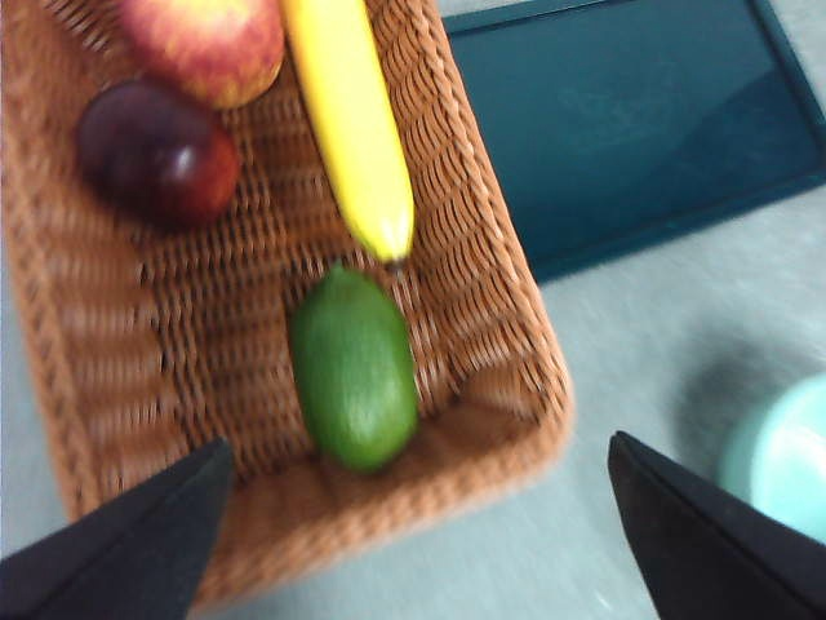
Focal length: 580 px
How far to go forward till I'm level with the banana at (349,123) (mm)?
174
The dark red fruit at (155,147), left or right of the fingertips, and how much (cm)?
left: 10.4
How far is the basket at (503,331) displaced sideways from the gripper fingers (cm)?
right: 3.5
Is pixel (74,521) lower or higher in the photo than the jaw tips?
lower
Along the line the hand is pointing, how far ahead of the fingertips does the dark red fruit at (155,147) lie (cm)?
13.1
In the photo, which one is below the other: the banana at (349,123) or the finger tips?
the finger tips
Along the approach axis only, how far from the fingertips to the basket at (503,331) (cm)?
13.5
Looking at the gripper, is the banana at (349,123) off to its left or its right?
left
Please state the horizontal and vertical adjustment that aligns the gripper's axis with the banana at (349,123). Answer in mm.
left: 34, up: 57
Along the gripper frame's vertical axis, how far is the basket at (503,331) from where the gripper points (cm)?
down: 2.8
